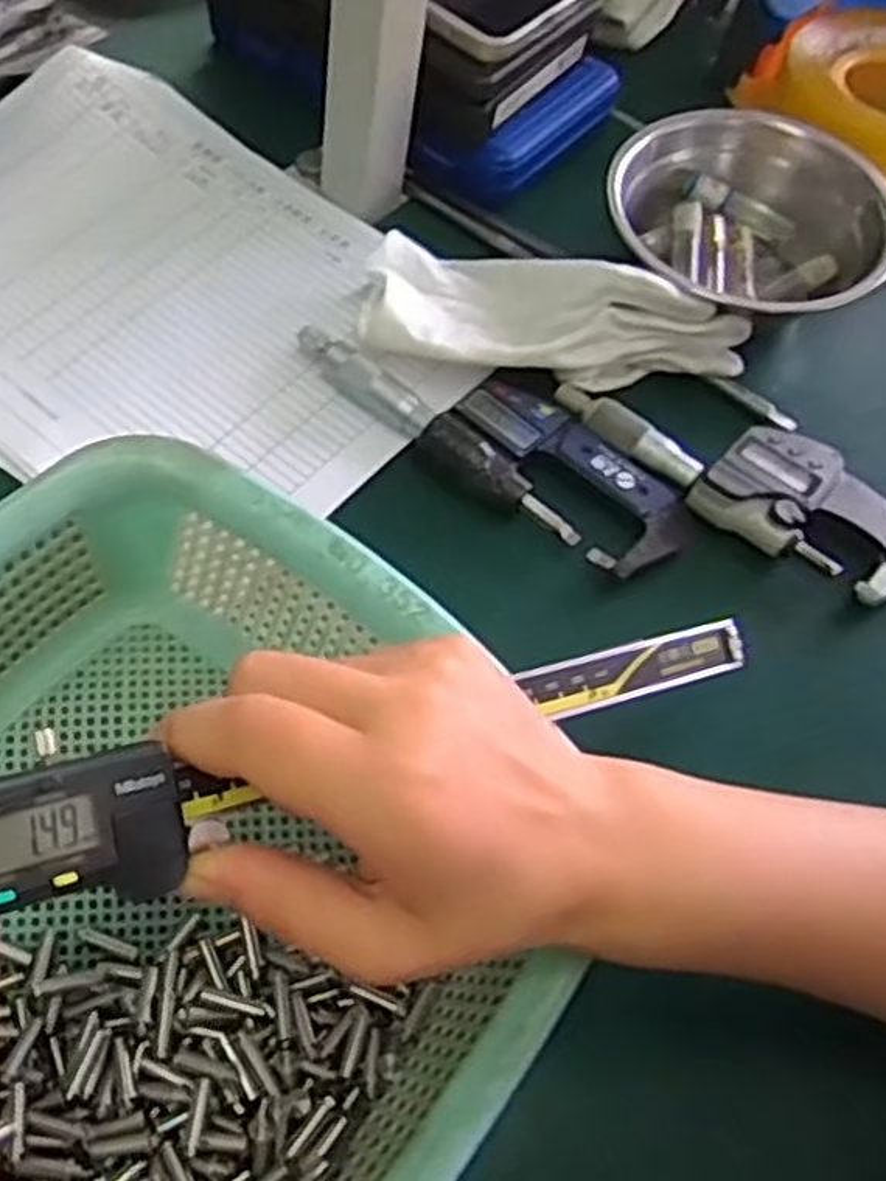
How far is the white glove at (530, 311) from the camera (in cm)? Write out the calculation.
Edges: (366, 269), (748, 338)
Real size ≈ 17.3 cm
Apparent size = √((748 - 366)² + (338 - 269)²) = 388 px
Focal length ≈ 1050 px
Depth = focal length × real size / apparent size = 1050 × 17.3 / 388 = 46.8 cm
